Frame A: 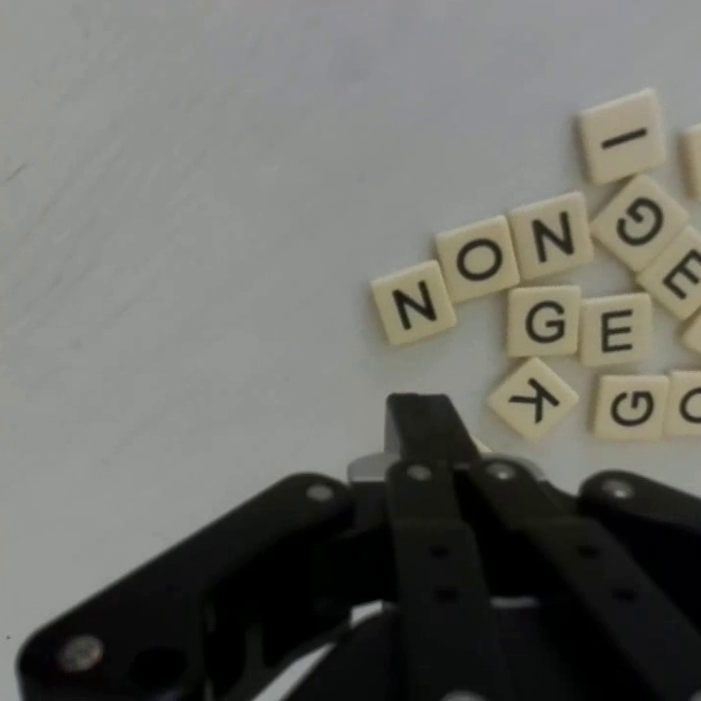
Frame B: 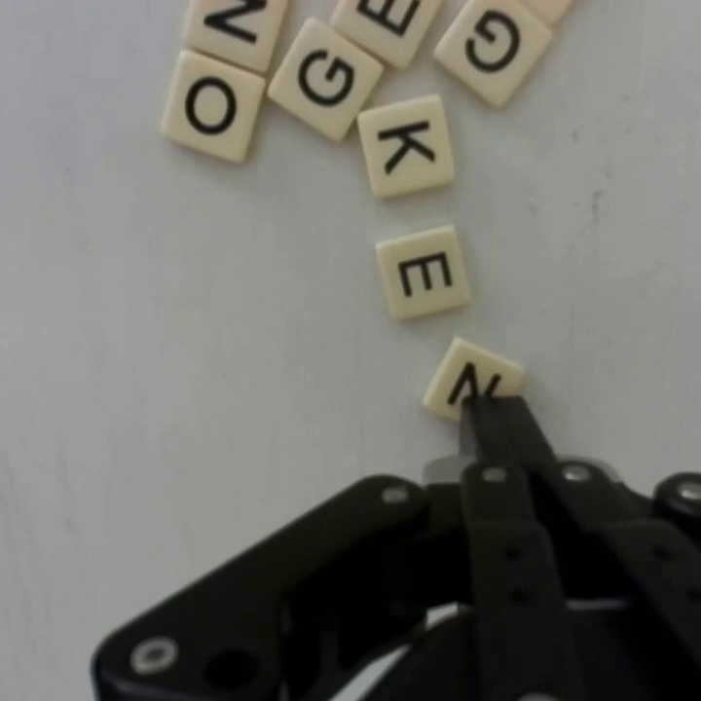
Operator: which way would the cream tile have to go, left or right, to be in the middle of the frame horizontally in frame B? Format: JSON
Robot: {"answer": "right"}
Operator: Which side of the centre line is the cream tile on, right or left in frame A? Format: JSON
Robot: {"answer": "right"}
